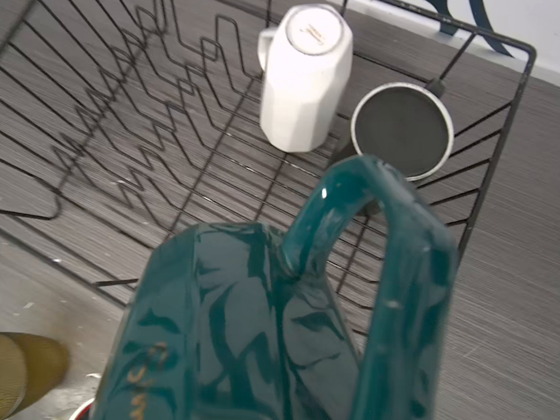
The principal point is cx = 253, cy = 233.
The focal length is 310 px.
Find the white mug in the camera frame (x forward, y right, z up) and report its coordinates in cm.

[25.4, 5.3, 14.6]

